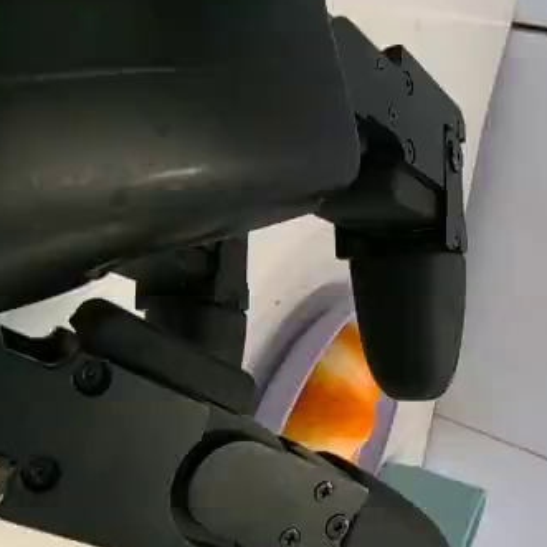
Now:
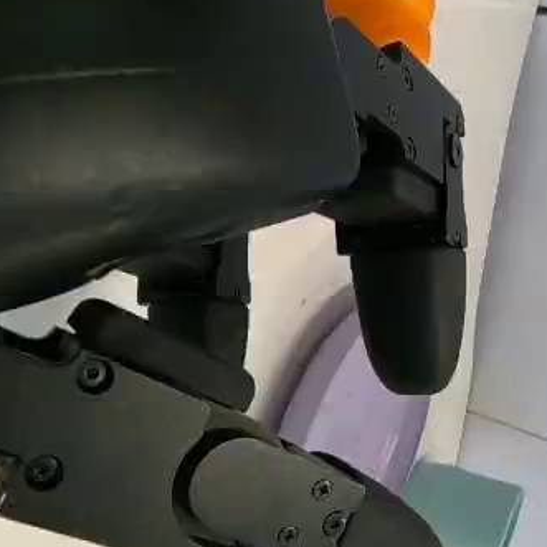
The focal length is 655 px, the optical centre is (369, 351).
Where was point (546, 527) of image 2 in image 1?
[508, 530]
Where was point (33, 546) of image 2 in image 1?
[5, 538]
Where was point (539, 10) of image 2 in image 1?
[513, 26]
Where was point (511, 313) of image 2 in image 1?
[480, 319]
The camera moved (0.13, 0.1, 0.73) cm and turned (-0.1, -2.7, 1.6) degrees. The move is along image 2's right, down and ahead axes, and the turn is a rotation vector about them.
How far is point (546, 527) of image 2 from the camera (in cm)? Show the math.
In image 1: (508, 530)
Lens distortion: small
Corrected for the turn = (508, 530) rotated by (0.1, 2.7, -1.6) degrees = (546, 526)
Shift in y = 526 − 527 = -1 px, too small to triangulate
Depth ≈ 73.0 cm
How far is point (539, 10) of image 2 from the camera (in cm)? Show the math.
In image 1: (513, 26)
Lens distortion: too large to triangulate
Depth ≈ 54.3 cm
